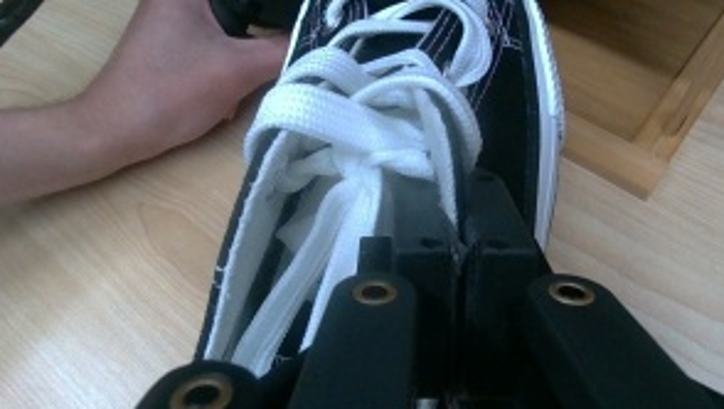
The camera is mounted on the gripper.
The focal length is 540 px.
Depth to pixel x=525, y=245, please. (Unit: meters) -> 0.078 m.
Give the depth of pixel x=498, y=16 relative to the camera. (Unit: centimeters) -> 15.3 cm.
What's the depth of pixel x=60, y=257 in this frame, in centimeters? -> 28.4 cm.
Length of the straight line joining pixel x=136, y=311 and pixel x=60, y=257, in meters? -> 0.057 m.
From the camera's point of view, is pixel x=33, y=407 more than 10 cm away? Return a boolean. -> True
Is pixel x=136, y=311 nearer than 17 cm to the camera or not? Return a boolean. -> False
